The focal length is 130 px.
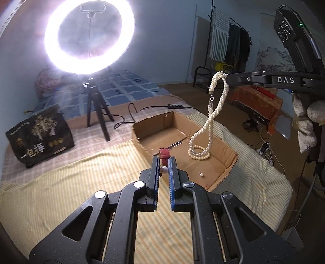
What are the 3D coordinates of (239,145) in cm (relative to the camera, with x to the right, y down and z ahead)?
(28.2, 6.3, 39.6)

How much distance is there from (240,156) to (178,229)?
30.1 centimetres

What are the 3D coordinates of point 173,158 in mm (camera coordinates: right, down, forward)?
(11, 29, 119)

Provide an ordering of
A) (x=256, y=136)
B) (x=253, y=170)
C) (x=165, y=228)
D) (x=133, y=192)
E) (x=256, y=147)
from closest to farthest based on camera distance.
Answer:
1. (x=133, y=192)
2. (x=165, y=228)
3. (x=253, y=170)
4. (x=256, y=147)
5. (x=256, y=136)

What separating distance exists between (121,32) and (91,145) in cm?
35.3

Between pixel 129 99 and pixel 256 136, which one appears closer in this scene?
pixel 129 99

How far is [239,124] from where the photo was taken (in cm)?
116.7

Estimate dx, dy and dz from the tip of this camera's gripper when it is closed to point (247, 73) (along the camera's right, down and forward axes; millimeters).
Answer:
(117, -110, 0)

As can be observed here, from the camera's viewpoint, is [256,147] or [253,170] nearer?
[253,170]

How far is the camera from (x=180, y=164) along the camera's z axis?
12.46 inches

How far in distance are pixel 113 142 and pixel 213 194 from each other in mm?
356

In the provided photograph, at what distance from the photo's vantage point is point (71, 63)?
0.230 metres

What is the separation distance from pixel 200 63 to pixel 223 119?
145.8cm

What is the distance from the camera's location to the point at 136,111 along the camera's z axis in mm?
529

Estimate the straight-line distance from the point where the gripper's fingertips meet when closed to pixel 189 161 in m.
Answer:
0.214

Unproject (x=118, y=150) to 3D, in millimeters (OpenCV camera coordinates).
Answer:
(-127, 65, 339)

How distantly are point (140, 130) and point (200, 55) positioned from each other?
2.262 m

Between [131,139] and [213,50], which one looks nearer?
[131,139]

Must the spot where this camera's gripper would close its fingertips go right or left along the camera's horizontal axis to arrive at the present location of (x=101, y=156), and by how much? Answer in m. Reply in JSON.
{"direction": "left", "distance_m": 0.172}

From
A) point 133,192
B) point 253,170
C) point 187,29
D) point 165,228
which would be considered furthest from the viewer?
point 187,29

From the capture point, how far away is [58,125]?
273mm

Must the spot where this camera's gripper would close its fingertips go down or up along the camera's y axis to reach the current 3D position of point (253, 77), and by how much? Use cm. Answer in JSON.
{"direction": "up", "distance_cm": 9.9}

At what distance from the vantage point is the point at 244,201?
0.735ft

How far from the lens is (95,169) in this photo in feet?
0.917

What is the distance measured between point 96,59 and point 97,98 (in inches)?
4.73

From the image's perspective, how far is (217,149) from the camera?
0.327 m

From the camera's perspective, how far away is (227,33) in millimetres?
1485
